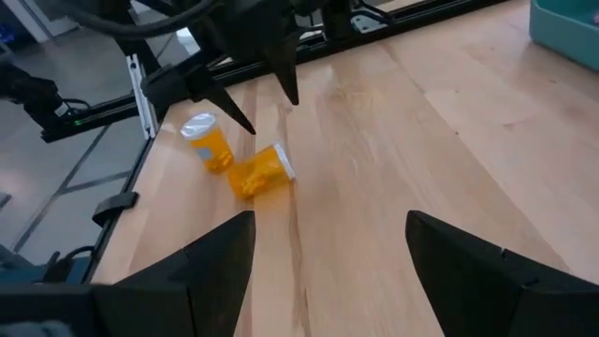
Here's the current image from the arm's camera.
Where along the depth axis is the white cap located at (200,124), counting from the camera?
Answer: Estimated at 37cm.
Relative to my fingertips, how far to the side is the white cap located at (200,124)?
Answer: 13cm left, roughly.
